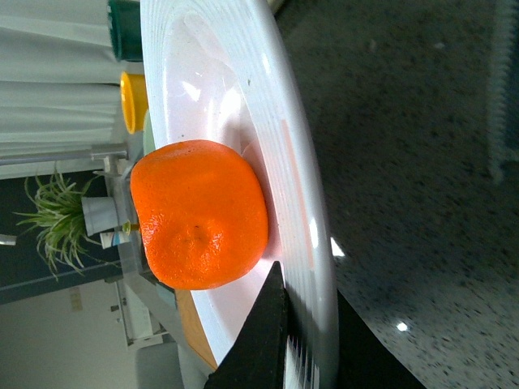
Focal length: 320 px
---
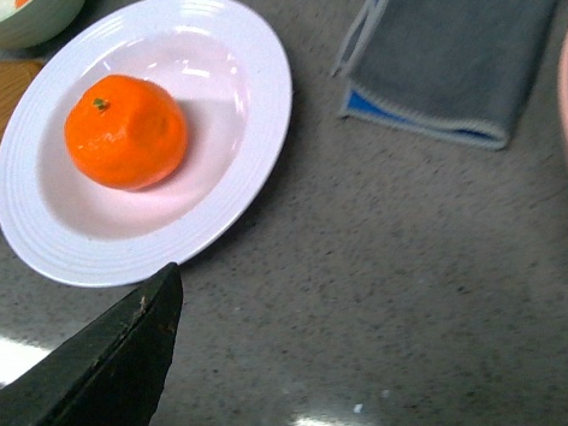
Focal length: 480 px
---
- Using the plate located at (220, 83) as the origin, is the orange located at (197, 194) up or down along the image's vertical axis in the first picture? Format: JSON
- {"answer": "down"}
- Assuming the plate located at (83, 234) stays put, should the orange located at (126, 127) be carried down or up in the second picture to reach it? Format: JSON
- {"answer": "down"}
